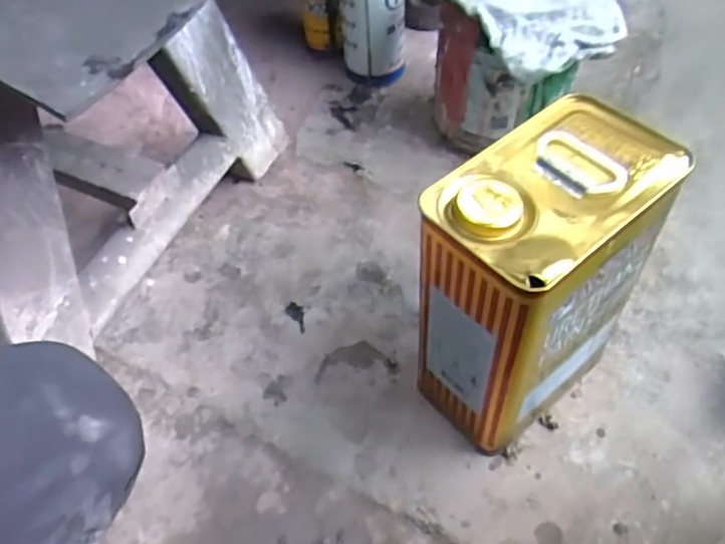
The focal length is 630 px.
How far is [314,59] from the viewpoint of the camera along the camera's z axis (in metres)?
0.905

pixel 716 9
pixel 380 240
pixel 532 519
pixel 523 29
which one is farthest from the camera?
pixel 716 9

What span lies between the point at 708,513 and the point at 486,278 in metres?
0.310

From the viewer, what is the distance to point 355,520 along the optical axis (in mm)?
538

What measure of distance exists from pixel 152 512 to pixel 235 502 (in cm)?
7.2

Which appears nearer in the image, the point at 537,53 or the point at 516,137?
the point at 516,137

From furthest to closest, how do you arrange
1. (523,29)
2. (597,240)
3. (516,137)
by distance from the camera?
(523,29) → (516,137) → (597,240)

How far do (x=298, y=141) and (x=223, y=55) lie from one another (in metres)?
0.190

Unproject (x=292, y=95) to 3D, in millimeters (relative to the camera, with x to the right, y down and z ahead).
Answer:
(-95, -240, 863)

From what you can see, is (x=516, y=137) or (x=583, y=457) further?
(x=583, y=457)

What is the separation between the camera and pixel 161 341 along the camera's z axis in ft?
2.142

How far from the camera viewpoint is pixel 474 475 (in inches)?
21.59

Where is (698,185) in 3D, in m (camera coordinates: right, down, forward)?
(0.382, -0.099, 0.721)

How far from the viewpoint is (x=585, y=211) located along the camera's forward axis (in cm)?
39.7

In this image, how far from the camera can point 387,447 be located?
569mm

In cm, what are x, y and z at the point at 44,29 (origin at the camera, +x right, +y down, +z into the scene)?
(-19.6, -14.9, 39.1)

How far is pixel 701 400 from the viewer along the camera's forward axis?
57.5 centimetres

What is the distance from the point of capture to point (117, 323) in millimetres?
661

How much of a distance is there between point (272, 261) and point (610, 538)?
417 mm

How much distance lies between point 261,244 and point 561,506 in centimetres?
40.4

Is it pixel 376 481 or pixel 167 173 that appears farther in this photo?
pixel 167 173

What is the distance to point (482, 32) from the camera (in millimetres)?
625

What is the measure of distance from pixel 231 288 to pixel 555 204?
0.389 m
